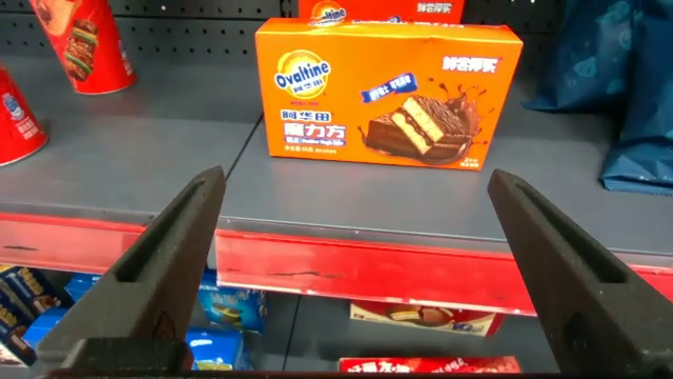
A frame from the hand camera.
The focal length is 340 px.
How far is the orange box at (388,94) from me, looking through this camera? approximately 236 millimeters
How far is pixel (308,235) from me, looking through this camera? approximately 225 millimeters
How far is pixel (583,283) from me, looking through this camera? approximately 76 millimeters
